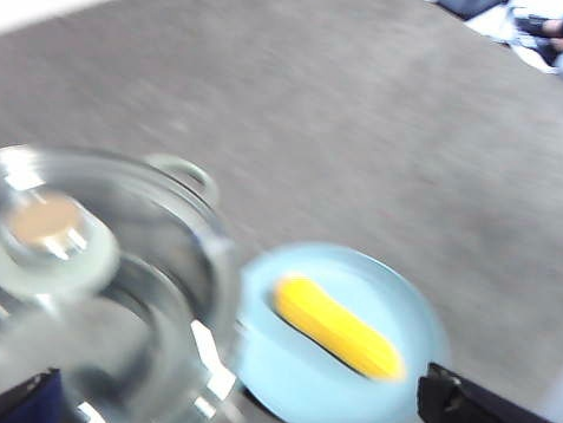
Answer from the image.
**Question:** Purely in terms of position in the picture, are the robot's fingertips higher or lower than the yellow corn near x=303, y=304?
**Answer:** Lower.

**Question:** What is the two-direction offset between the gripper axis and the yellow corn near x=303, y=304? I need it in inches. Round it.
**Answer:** 2 inches to the right / 5 inches down.

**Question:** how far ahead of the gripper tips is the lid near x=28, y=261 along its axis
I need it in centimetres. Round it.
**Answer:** 17 centimetres.

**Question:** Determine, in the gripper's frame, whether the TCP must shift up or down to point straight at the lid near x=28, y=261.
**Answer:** Down.

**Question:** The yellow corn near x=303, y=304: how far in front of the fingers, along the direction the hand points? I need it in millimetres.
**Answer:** 327 millimetres.

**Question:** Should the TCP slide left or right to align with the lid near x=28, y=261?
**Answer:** Left.

